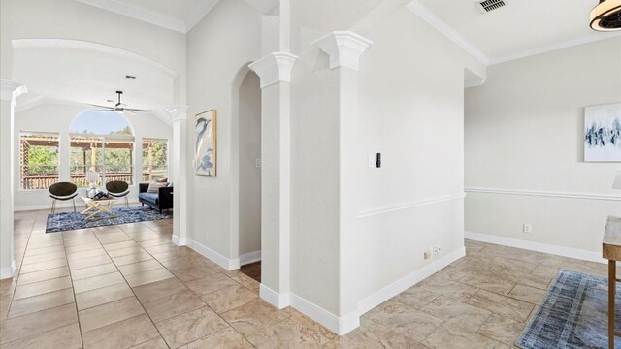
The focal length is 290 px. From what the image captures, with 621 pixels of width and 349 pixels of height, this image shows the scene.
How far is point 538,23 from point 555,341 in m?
3.54

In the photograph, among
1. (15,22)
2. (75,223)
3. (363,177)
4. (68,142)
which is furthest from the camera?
(68,142)

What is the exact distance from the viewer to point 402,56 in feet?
9.82

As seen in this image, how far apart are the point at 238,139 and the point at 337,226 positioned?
2018 mm

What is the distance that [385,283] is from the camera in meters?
2.84

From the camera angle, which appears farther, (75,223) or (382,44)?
(75,223)

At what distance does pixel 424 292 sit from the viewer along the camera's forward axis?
9.90 feet

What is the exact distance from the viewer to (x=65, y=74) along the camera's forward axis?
6270mm

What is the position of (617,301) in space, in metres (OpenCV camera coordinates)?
(2.92, 1.21, 2.79)

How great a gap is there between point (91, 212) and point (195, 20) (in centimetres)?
622

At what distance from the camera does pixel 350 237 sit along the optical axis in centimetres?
234

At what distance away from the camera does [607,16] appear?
80.7 inches

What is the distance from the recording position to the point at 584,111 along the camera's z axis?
159 inches

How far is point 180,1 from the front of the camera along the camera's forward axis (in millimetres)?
3939

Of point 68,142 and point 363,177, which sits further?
point 68,142

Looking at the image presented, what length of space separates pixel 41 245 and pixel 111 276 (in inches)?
93.6

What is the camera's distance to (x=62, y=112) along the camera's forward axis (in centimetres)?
891

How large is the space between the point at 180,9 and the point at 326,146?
338 centimetres

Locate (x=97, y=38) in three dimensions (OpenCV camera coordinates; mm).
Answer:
(-2790, -1786, 3840)

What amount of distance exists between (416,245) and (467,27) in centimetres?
279

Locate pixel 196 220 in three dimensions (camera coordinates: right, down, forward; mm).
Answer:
(-1711, 692, 4398)

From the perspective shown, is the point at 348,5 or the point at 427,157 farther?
the point at 427,157

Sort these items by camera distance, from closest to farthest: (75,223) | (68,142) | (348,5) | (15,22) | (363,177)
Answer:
(348,5), (363,177), (15,22), (75,223), (68,142)
